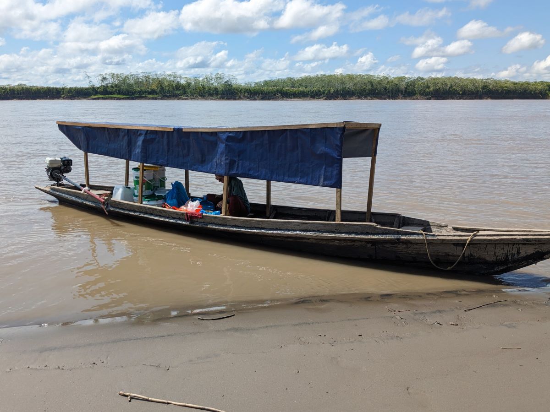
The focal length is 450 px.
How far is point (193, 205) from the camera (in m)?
8.60
